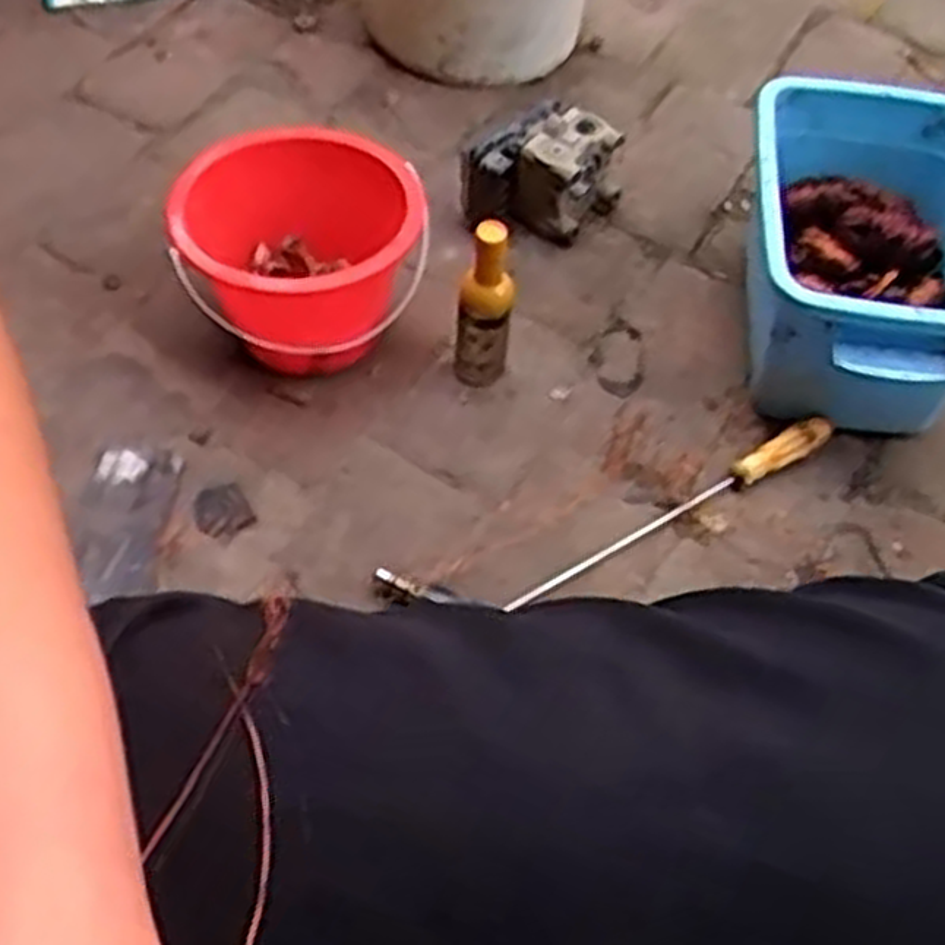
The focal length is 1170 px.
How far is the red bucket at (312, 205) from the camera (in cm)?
97.5
